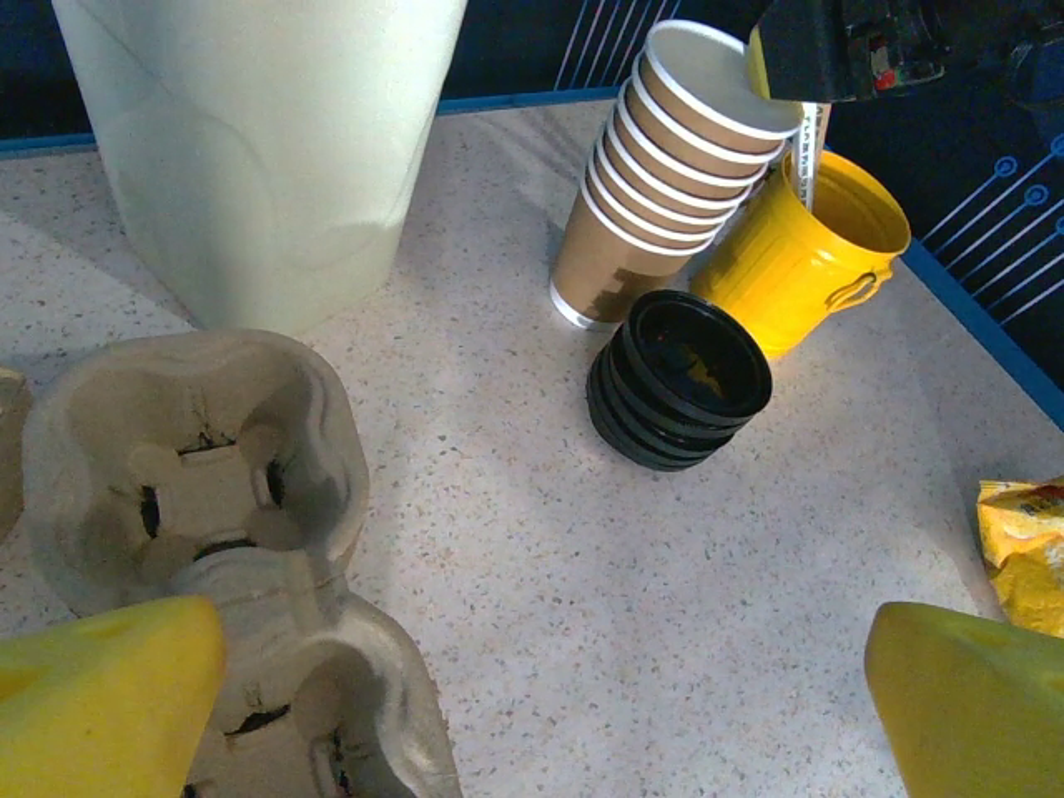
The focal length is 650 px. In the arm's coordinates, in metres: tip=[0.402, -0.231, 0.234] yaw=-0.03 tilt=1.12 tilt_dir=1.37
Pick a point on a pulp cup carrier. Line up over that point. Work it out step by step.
Pulp cup carrier: pixel (185, 482)
Spot straight below the gripper: (395, 747)
Error right in the image: about -0.092 m
Error up in the image: about 0.092 m
Image right, in the arm's axes = (cos(yaw), sin(yaw)) = (cos(-0.03), sin(-0.03)) = (1.000, -0.030)
Image up, in the arm's axes = (-sin(yaw), cos(yaw)) = (0.030, 1.000)
Move = error right * image right + error up * image up = -0.092 * (1.000, -0.030) + 0.092 * (0.030, 1.000) = (-0.089, 0.095) m
Goal = tip + move = (0.402, -0.231) + (-0.089, 0.095) = (0.313, -0.136) m
Length of the move = sqrt((-0.089)^2 + 0.095^2) = 0.130 m
Lined up before the move (within 0.02 m)? 0.130 >= 0.02, so no
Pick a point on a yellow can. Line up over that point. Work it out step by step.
Yellow can: pixel (815, 250)
Spot straight below the gripper: (395, 747)
Error right in the image: about 0.210 m
Error up in the image: about 0.274 m
Image right, in the arm's axes = (cos(yaw), sin(yaw)) = (cos(-0.03), sin(-0.03)) = (1.000, -0.030)
Image up, in the arm's axes = (-sin(yaw), cos(yaw)) = (0.030, 1.000)
Move = error right * image right + error up * image up = 0.210 * (1.000, -0.030) + 0.274 * (0.030, 1.000) = (0.218, 0.268) m
Goal = tip + move = (0.402, -0.231) + (0.218, 0.268) = (0.620, 0.037) m
Length of the move = sqrt(0.218^2 + 0.268^2) = 0.345 m
Lined up before the move (within 0.02 m)? 0.345 >= 0.02, so no
